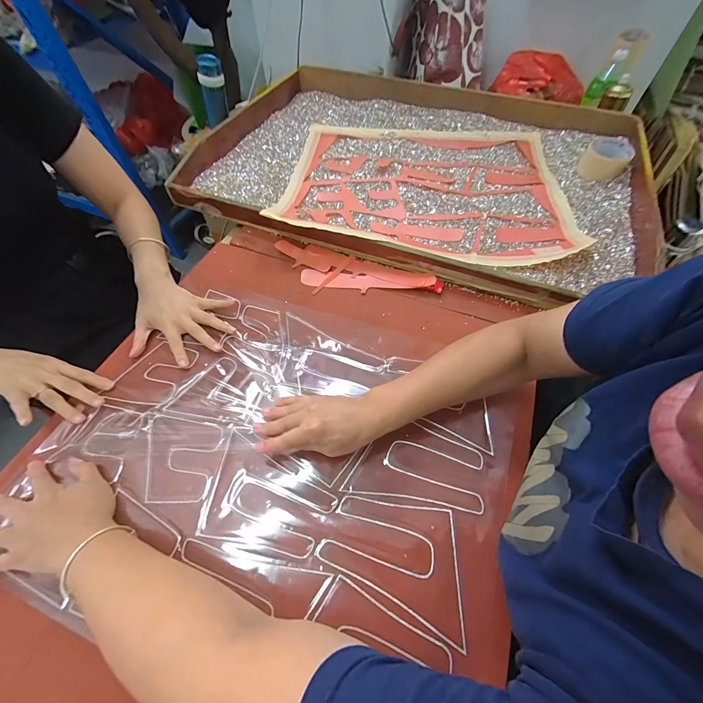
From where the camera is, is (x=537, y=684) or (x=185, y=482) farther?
(x=185, y=482)

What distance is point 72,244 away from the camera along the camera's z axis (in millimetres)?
584

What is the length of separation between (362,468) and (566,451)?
21.6 cm

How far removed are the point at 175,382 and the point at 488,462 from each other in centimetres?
42.9

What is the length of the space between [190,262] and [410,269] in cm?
146.3

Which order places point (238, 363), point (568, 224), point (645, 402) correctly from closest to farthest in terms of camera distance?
1. point (645, 402)
2. point (238, 363)
3. point (568, 224)

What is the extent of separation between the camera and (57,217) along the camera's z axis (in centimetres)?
55.8

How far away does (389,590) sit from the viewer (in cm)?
33.0

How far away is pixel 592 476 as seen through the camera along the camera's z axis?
0.254 m

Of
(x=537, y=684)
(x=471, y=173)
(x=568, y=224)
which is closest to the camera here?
(x=537, y=684)

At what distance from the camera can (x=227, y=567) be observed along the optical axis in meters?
0.337

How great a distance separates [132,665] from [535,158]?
1025 mm

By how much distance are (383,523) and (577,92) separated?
126.6 cm

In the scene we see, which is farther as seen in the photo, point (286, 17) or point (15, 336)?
point (286, 17)

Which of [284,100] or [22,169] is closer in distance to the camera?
[22,169]

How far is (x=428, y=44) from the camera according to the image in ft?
2.982

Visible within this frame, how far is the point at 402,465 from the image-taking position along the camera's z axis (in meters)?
0.397

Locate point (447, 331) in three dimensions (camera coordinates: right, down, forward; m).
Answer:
(0.152, -0.032, 0.507)

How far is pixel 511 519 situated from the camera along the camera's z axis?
0.311 m

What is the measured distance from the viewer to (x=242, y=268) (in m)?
0.575

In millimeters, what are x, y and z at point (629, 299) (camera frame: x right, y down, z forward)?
(229, -43, 263)

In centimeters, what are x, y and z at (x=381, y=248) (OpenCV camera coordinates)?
(5.3, -18.1, 56.5)

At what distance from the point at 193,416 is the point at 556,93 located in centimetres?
124.4
